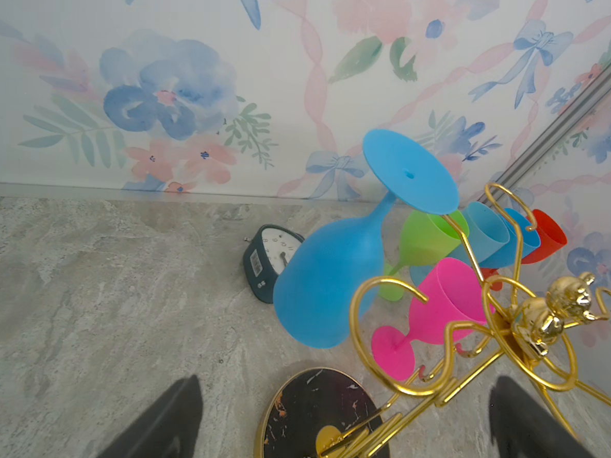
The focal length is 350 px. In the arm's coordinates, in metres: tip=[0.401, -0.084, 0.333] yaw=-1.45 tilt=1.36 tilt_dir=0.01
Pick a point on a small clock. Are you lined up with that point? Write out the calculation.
Small clock: pixel (271, 256)
Where the gripper would land, going straight down: below the picture
Offset right in the picture ≈ 0.028 m
Offset up in the picture ≈ 0.256 m
Picture right, in the arm's axes = (cos(yaw), sin(yaw)) = (cos(-1.45), sin(-1.45)) = (0.121, -0.993)
Picture up, in the arm's axes = (-sin(yaw), cos(yaw)) = (0.993, 0.121)
Move = offset right × picture right + offset up × picture up = 0.028 × (0.121, -0.993) + 0.256 × (0.993, 0.121) = (0.258, 0.003) m
New position = tip + move = (0.401, -0.084) + (0.258, 0.003) = (0.659, -0.081) m
Distance to move = √(0.258² + 0.003²) = 0.258 m
Lined up (within 0.02 m)? 0.258 ≥ 0.02, so no
